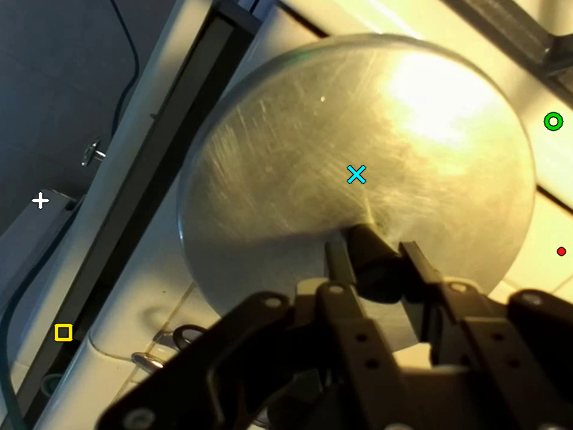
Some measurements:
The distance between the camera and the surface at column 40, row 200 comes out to one thousand one hundred seventy-one millimetres.
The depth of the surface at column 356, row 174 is one hundred seventy millimetres.
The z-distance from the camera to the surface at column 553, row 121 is two hundred forty-eight millimetres.
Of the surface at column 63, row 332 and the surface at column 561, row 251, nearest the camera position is the surface at column 561, row 251.
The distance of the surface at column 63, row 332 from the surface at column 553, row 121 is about four hundred nine millimetres.
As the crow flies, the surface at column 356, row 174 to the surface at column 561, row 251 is two hundred five millimetres.
